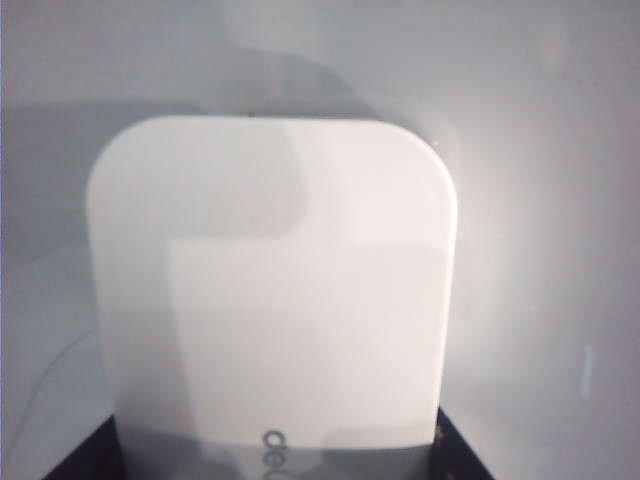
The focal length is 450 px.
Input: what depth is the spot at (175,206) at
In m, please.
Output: 0.076 metres.
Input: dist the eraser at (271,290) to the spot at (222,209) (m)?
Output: 0.016 metres.
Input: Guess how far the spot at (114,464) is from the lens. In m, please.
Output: 0.082 metres.
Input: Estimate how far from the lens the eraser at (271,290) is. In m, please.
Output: 0.080 metres.
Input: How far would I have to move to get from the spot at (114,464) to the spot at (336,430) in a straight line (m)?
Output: 0.040 metres.
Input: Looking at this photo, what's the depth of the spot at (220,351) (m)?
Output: 0.082 metres.
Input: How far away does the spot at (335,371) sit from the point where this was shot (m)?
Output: 0.083 metres.
